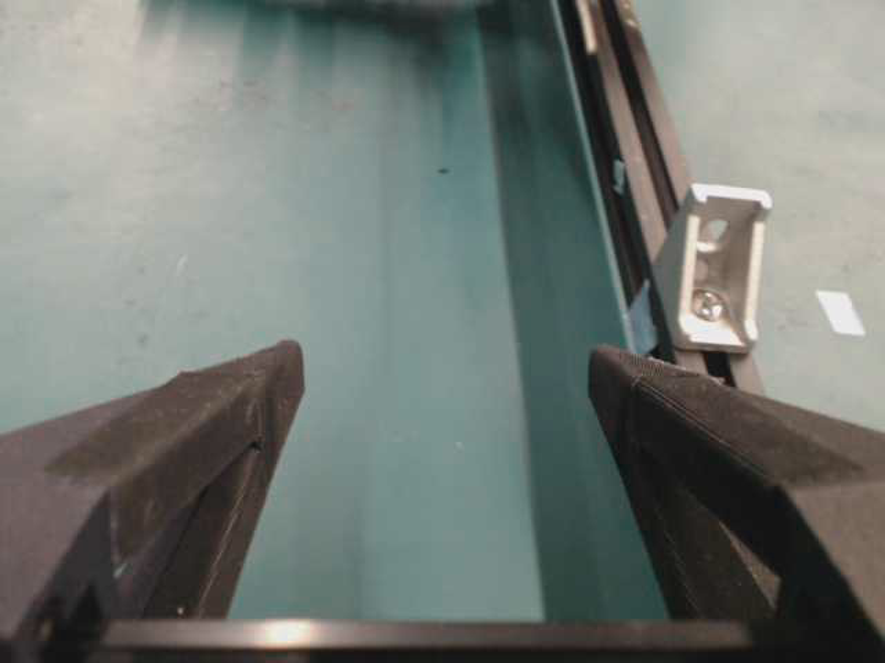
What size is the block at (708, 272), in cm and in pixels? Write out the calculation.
Physical size ≈ 3.9 cm
Endpoints: (700, 351), (718, 185)
Size in the image = √((718 - 700)² + (351 - 185)²) = 167 px
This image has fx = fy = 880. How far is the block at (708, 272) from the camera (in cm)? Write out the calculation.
Distance = focal length · physical size / size in the image = 880 · 3.9 / 167 = 20.6 cm
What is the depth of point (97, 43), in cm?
31.9
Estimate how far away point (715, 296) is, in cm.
21.3
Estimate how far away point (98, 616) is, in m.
0.09
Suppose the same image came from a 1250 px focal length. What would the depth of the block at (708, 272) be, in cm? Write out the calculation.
Distance = focal length · physical size / size in the image = 1250 · 3.9 / 167 = 29.2 cm
